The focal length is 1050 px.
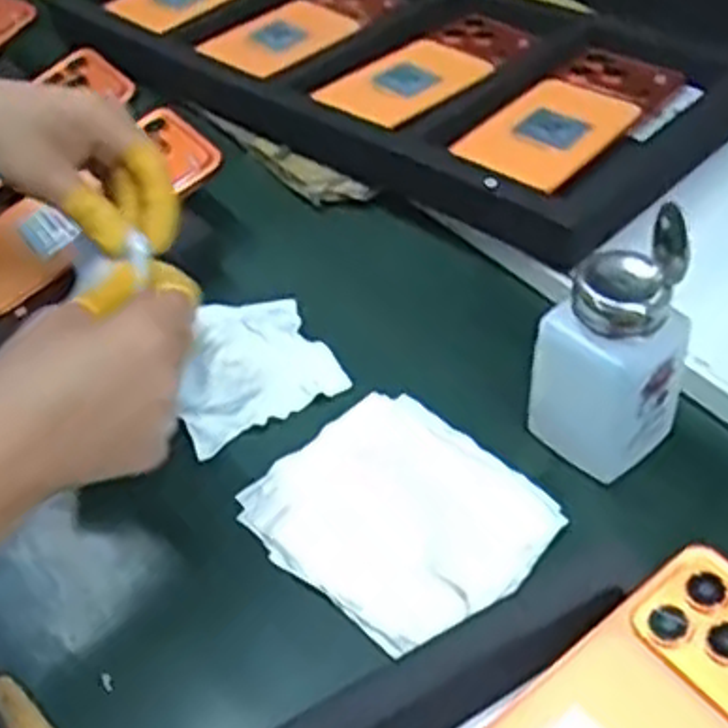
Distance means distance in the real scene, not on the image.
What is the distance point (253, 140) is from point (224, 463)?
10.66 inches

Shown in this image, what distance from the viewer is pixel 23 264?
0.595 metres

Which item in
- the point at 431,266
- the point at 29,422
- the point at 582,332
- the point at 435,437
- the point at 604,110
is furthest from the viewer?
the point at 604,110

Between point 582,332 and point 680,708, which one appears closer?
point 680,708

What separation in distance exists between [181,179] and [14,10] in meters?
0.266

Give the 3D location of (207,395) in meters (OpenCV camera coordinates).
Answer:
(-0.083, 0.017, 0.557)

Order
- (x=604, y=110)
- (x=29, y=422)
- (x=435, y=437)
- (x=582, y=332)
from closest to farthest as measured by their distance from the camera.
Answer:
1. (x=29, y=422)
2. (x=582, y=332)
3. (x=435, y=437)
4. (x=604, y=110)

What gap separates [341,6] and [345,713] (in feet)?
1.920

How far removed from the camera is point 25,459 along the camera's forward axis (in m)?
0.397

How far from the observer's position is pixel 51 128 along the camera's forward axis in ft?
1.662

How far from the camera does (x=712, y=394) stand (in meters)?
0.505

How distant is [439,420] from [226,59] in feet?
1.191

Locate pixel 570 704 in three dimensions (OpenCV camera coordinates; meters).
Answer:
(0.076, 0.125, 0.398)

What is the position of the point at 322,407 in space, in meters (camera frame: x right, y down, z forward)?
(-0.022, 0.022, 0.546)

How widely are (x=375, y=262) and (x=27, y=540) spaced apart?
246 millimetres

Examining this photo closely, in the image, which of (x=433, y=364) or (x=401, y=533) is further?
(x=433, y=364)

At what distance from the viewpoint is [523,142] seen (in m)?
0.642

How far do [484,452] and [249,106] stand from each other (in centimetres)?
32.1

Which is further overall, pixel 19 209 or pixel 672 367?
pixel 19 209

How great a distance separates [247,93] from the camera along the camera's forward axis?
71.9cm

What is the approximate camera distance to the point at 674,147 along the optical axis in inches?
24.80

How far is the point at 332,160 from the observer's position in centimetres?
67.5

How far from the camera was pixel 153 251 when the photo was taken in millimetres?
489
